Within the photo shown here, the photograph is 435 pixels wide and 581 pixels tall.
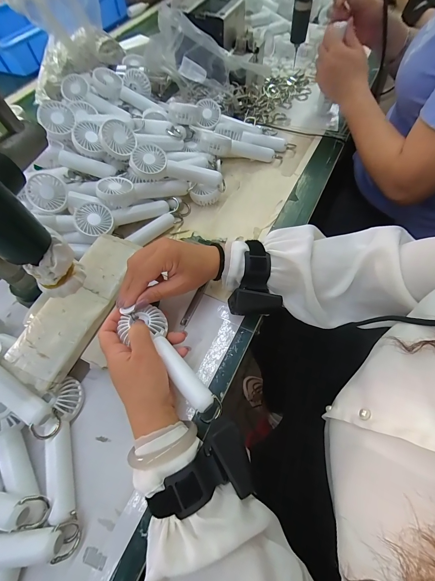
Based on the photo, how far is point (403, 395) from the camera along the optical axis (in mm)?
218

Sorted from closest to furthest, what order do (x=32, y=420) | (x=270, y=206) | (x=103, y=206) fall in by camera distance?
(x=32, y=420)
(x=103, y=206)
(x=270, y=206)

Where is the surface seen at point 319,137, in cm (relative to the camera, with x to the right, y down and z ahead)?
(21.6, -32.4, 54.8)

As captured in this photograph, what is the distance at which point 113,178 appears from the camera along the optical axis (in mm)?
424

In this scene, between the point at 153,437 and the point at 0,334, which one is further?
the point at 0,334

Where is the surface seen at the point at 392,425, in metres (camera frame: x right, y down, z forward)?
(0.141, 0.109, 0.208)

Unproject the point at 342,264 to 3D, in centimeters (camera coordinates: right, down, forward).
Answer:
(16.7, -3.5, 34.5)

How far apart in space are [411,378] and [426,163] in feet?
1.182

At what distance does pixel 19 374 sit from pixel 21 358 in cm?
1.8

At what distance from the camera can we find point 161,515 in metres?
0.228

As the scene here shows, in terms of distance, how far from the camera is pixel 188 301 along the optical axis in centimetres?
38.5

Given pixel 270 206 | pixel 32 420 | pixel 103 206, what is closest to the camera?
pixel 32 420

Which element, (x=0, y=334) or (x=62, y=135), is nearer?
(x=0, y=334)

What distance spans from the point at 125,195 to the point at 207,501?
40.5cm

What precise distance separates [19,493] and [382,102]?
1.316 m

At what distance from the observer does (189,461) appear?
9.52 inches

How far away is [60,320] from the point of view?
0.325 m

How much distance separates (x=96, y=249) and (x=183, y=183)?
0.185 m

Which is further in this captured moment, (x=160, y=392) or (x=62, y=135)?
(x=62, y=135)

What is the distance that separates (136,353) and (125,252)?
165mm

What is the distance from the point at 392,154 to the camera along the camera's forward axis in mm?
435

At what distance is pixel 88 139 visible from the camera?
42.7 cm

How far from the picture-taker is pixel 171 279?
1.026 feet
